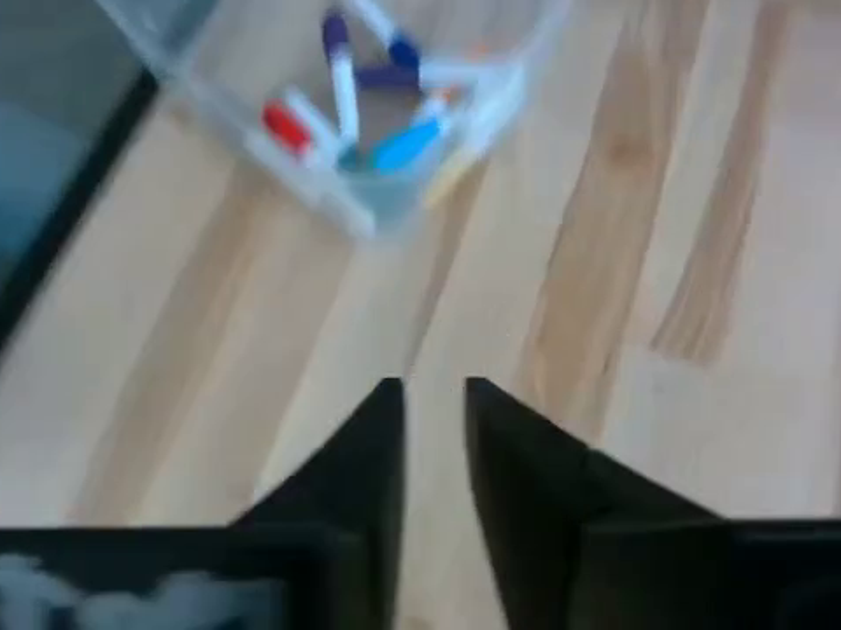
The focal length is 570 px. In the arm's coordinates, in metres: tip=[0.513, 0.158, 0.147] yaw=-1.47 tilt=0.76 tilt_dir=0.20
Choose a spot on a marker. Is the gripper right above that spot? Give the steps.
Marker: at (403, 53)
Where the gripper would land: (445, 486)
Error right in the picture ≈ -0.016 m
Error up in the picture ≈ 0.219 m
Picture right, in the arm's axes = (cos(yaw), sin(yaw)) = (cos(-1.47), sin(-1.47)) = (0.101, -0.995)
Picture up, in the arm's axes = (-sin(yaw), cos(yaw)) = (0.995, 0.101)
Move = error right × picture right + error up × picture up = -0.016 × (0.101, -0.995) + 0.219 × (0.995, 0.101) = (0.216, 0.038) m
Goal = tip + move = (0.513, 0.158) + (0.216, 0.038) = (0.729, 0.196) m
Length of the move = √(0.216² + 0.038²) = 0.219 m
Lined up (within 0.02 m)? 0.219 ≥ 0.02, so no
